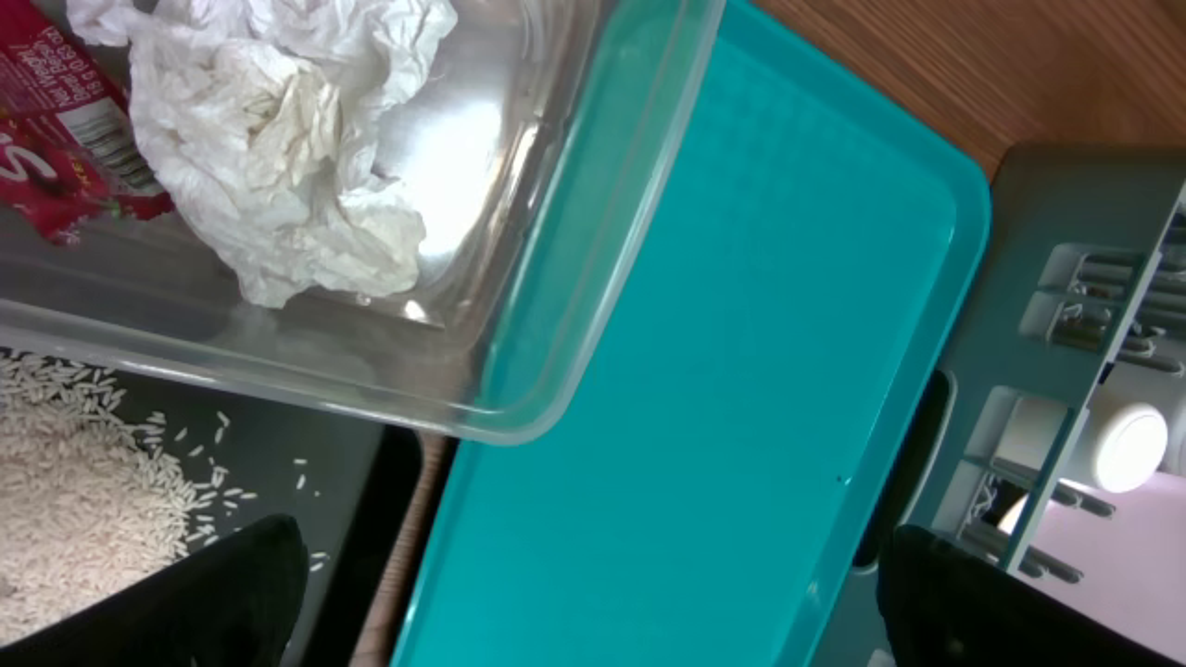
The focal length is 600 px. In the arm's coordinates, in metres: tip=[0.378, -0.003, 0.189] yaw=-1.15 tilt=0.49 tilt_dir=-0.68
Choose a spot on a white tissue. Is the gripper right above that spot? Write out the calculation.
White tissue: pixel (269, 76)
Spot straight below the gripper: (403, 311)
Error right in the image ~ -0.043 m
Error up in the image ~ 0.086 m
Image right, in the arm's axes = (cos(yaw), sin(yaw)) = (cos(-1.15), sin(-1.15)) = (0.408, -0.913)
Image up, in the arm's axes = (-sin(yaw), cos(yaw)) = (0.913, 0.408)
Move = error right * image right + error up * image up = -0.043 * (0.408, -0.913) + 0.086 * (0.913, 0.408) = (0.061, 0.074) m
New position = tip + move = (0.378, -0.003) + (0.061, 0.074) = (0.439, 0.071) m
Length of the move = sqrt(0.061**2 + 0.074**2) = 0.096 m
Lined up (within 0.02 m)? 0.096 >= 0.02, so no
